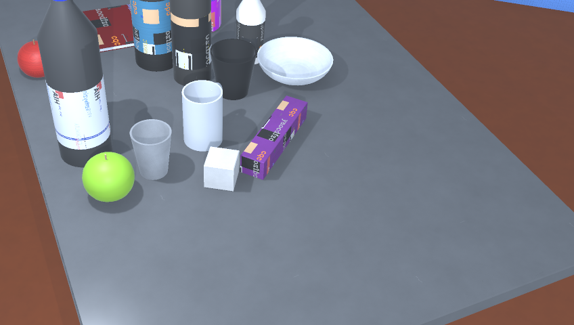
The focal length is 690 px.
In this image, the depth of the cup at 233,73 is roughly 128 centimetres.
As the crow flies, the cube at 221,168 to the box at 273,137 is 13 centimetres.
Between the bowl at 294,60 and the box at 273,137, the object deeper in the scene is the bowl.
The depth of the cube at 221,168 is 112 centimetres.
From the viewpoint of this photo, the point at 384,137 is 128 centimetres away.
